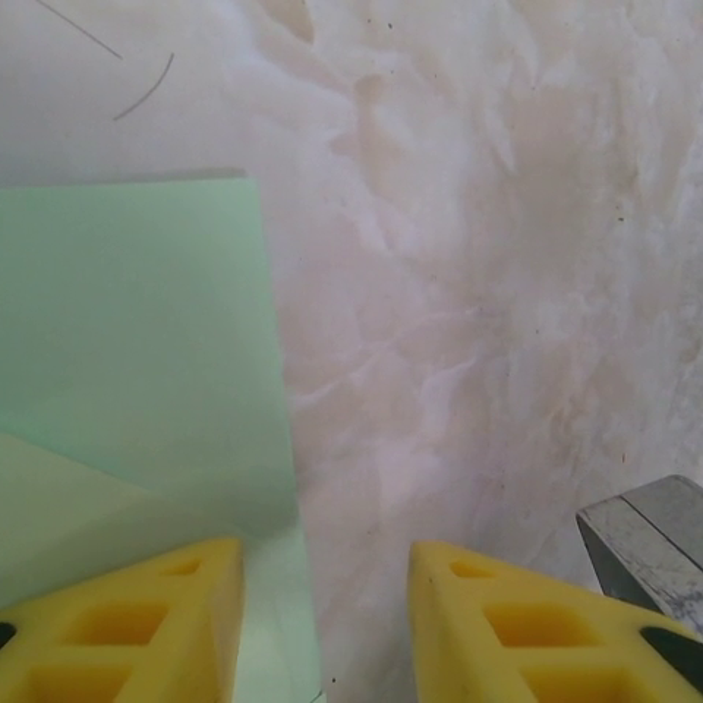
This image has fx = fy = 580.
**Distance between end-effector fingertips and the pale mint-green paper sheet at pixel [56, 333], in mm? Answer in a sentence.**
The gap between the jaw tips and the pale mint-green paper sheet at pixel [56, 333] is about 55 mm.

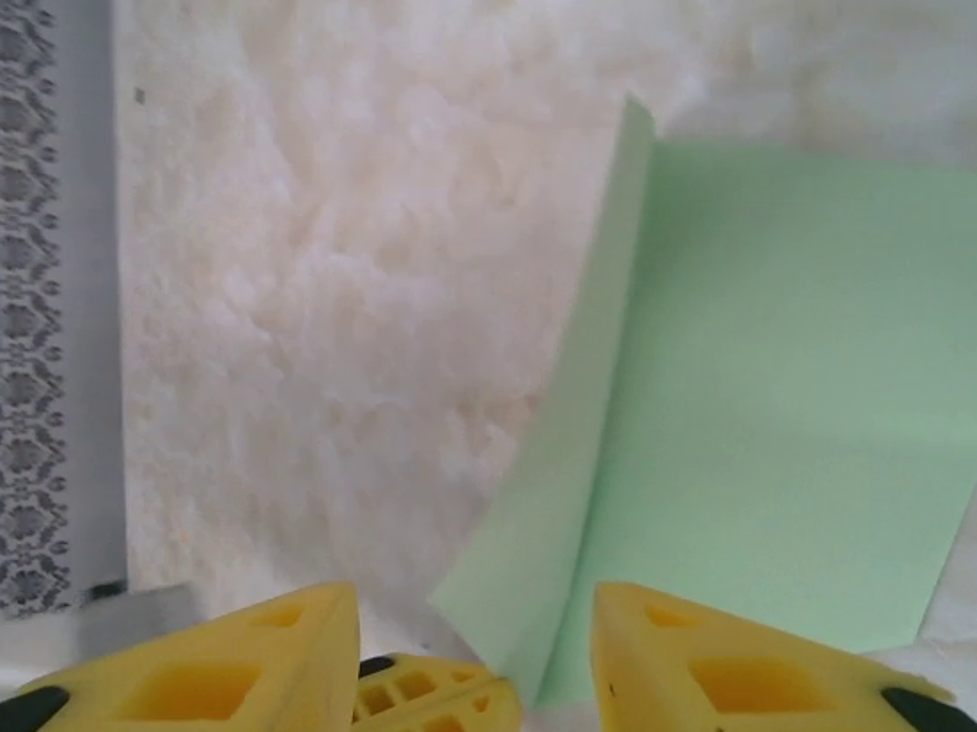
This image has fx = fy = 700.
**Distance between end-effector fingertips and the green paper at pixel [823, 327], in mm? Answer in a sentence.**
The gap between the jaw tips and the green paper at pixel [823, 327] is about 113 mm.

